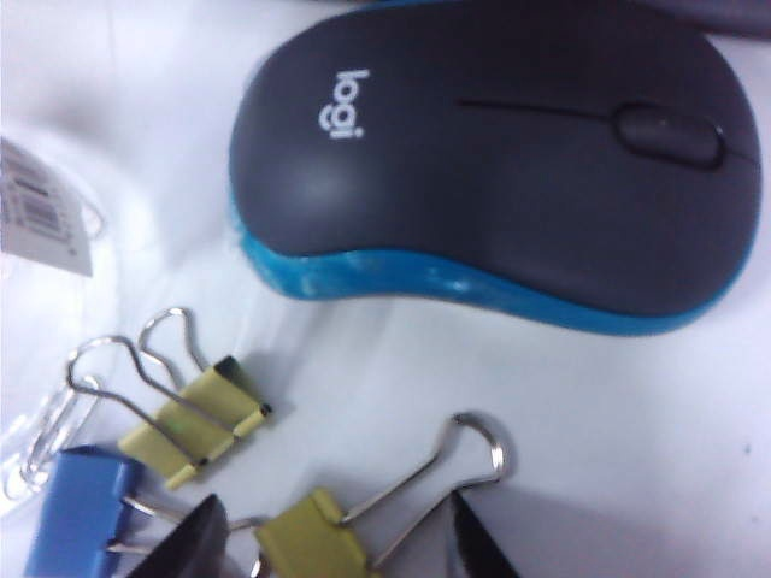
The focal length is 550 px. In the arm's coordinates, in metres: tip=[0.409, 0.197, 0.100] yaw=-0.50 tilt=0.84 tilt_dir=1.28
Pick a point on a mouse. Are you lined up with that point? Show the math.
Mouse: at (542, 161)
Going straight down, the gripper lands at: (365, 492)
Error right in the image ~ 0.036 m
Error up in the image ~ 0.051 m
Image right, in the arm's axes = (cos(yaw), sin(yaw)) = (cos(-0.50), sin(-0.50)) = (0.878, -0.479)
Image up, in the arm's axes = (-sin(yaw), cos(yaw)) = (0.479, 0.878)
Move = error right * image right + error up * image up = 0.036 * (0.878, -0.479) + 0.051 * (0.479, 0.878) = (0.056, 0.028) m
Goal = tip + move = (0.409, 0.197) + (0.056, 0.028) = (0.465, 0.225) m
Distance to move = sqrt(0.056**2 + 0.028**2) = 0.063 m
Lined up (within 0.02 m)? 0.063 >= 0.02, so no
